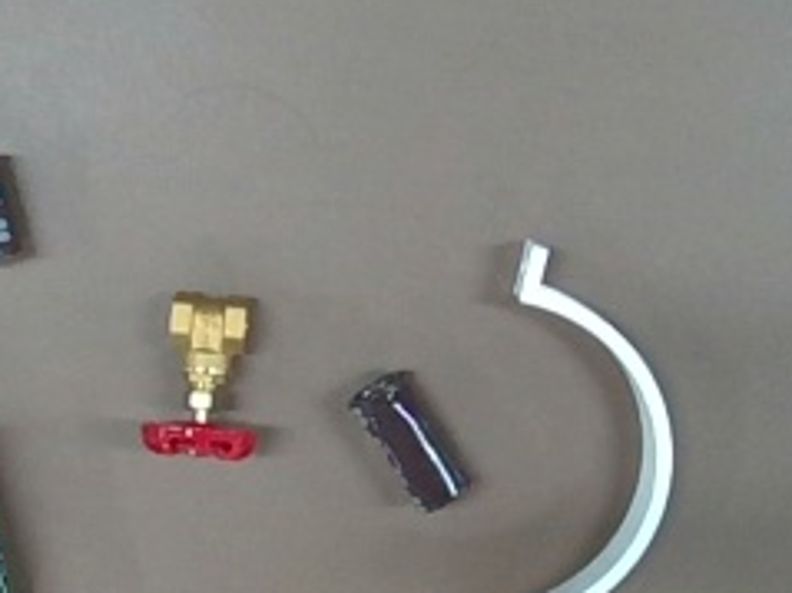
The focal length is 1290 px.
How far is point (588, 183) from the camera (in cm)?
57.8
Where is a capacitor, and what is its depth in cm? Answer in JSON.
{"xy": [409, 438], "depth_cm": 57.9}
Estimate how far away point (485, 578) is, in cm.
61.6
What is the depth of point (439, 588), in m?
0.618
